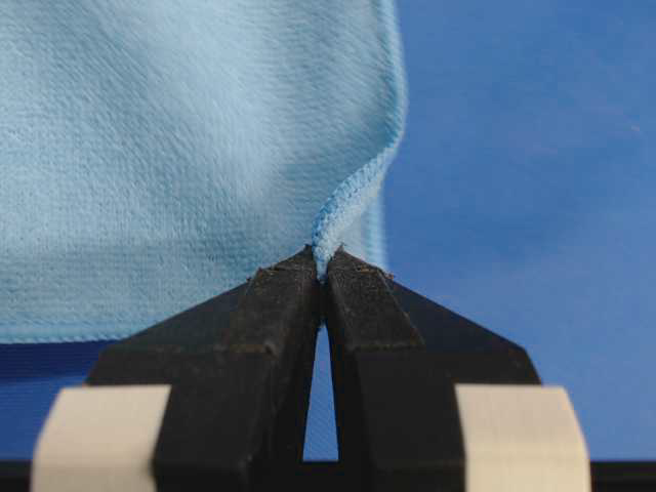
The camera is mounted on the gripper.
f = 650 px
- camera range to the spot at pixel (264,124): 183 mm
- which nearer the spot at pixel (96,318) or the spot at pixel (156,301): the spot at pixel (96,318)
- the spot at pixel (404,261) observed depth: 194 mm
